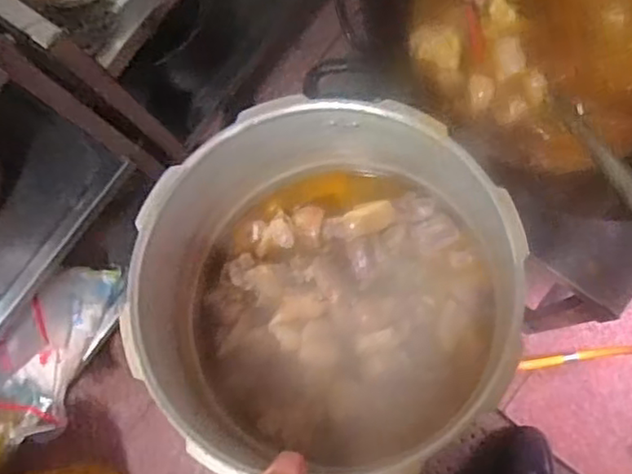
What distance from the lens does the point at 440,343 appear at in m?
0.651

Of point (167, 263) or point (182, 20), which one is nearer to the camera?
point (167, 263)

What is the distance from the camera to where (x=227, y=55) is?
44.72 inches

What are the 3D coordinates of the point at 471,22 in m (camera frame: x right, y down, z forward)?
(0.162, -0.218, 0.657)

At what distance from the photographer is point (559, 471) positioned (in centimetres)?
119.7

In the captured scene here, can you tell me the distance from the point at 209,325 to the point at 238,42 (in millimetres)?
609

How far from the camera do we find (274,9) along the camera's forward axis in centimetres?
117.6

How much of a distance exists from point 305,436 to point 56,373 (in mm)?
724

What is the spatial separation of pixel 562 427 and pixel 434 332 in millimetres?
770

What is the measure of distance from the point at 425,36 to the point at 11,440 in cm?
109.6

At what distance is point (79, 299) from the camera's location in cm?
120.5

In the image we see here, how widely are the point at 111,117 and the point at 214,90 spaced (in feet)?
0.986

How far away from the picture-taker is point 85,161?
3.264 feet

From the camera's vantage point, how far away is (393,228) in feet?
2.205

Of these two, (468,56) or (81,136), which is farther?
(81,136)

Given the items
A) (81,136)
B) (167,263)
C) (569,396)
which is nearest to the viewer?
(167,263)

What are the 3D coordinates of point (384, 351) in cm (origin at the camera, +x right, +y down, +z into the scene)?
(6.9, 11.4, 62.0)

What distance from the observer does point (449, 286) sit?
26.48 inches

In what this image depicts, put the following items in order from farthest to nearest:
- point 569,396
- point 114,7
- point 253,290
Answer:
1. point 569,396
2. point 114,7
3. point 253,290

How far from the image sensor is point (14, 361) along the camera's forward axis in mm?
1198

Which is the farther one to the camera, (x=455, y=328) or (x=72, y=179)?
(x=72, y=179)

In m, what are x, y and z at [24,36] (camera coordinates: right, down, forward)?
(-0.296, -0.203, 0.714)

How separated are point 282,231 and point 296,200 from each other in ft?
0.125
